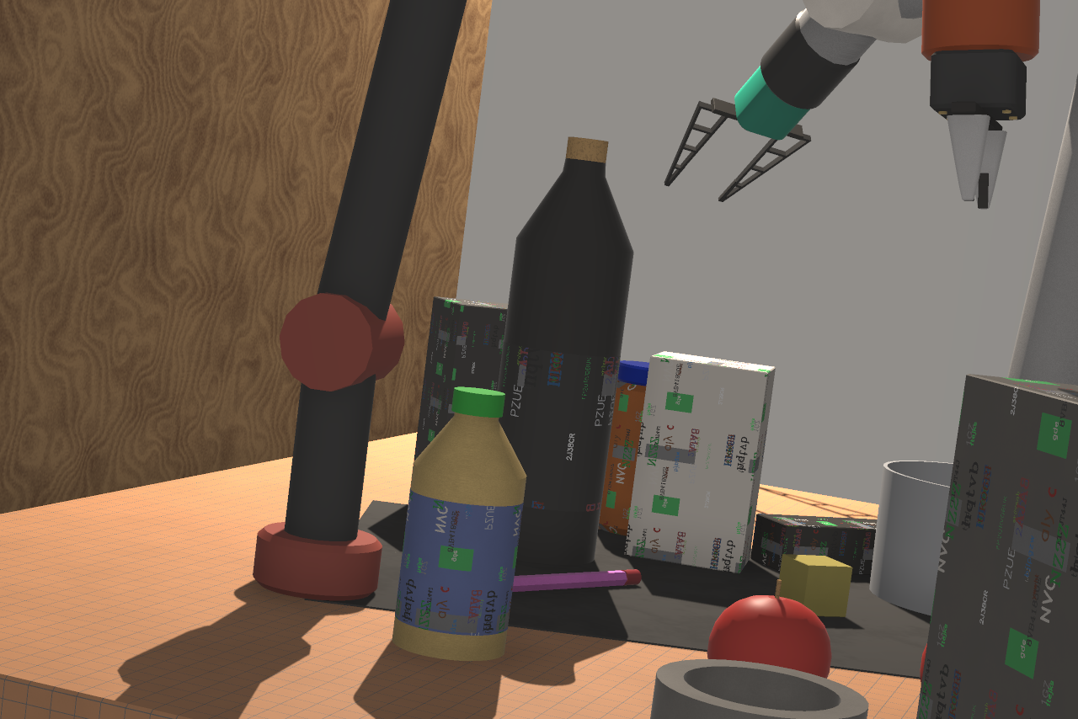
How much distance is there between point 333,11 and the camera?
1731mm

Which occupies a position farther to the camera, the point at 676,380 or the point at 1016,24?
the point at 676,380

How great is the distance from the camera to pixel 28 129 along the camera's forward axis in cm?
132.6

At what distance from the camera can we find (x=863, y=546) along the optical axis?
5.039 feet

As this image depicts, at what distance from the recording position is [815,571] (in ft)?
4.430

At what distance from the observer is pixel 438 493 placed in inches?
43.53

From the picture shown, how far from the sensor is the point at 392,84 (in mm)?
1194

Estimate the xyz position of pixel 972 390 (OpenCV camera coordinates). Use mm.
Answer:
(220, 16, 989)

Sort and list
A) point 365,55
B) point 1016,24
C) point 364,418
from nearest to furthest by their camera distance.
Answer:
point 1016,24
point 364,418
point 365,55

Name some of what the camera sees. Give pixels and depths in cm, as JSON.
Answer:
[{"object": "pencil", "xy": [576, 580], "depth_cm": 134.2}, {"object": "box", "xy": [699, 461], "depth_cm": 147.9}]

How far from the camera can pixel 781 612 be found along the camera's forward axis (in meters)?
1.065

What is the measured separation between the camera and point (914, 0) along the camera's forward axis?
67.92 inches

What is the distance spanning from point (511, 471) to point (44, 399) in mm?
438

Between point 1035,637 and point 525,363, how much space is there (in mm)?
577

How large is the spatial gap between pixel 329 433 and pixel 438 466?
133 mm

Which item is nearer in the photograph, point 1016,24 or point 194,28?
point 1016,24

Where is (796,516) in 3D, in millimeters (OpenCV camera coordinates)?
(205, 125, 1553)

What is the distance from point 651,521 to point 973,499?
0.533 m
